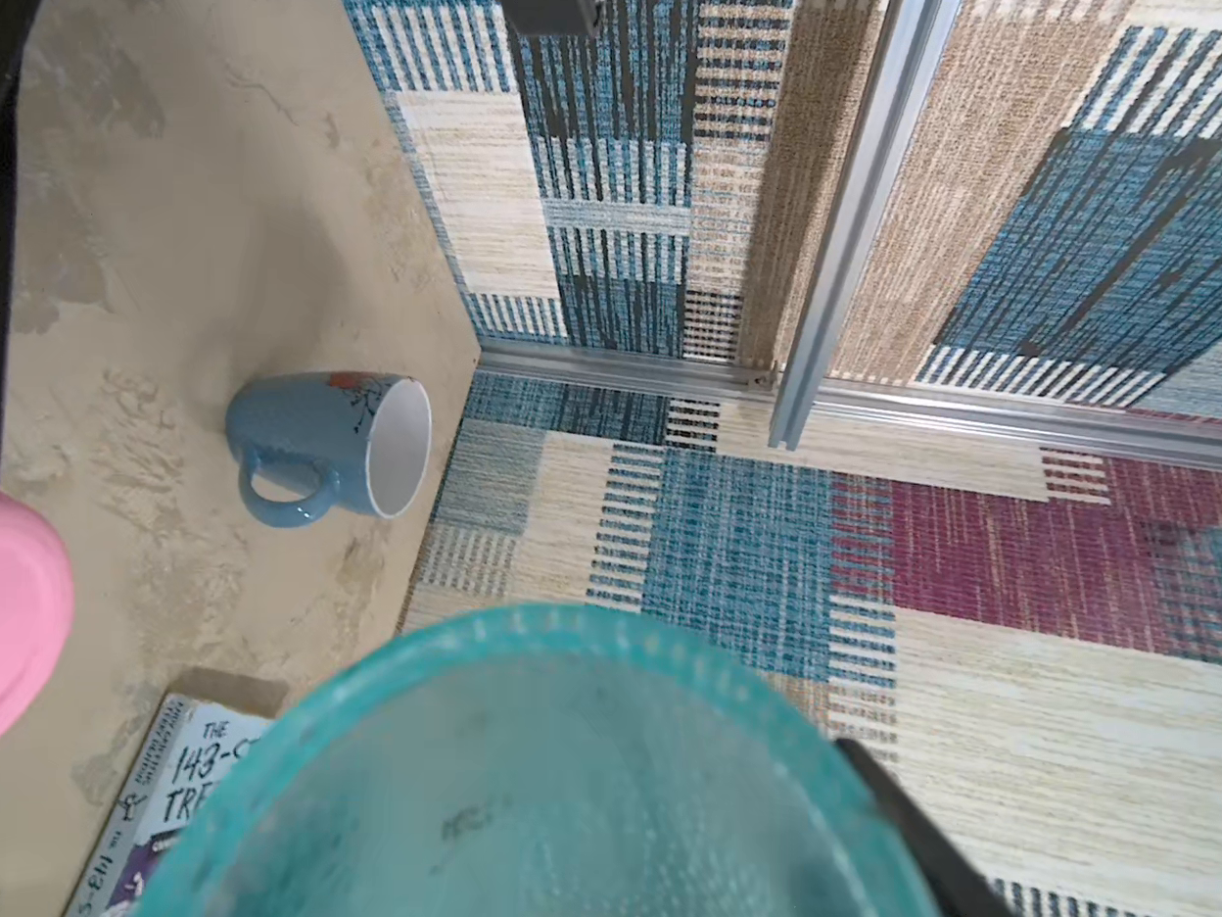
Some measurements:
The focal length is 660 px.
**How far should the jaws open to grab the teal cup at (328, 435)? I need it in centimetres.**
7.4 cm

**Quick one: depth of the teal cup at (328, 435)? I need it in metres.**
0.369 m

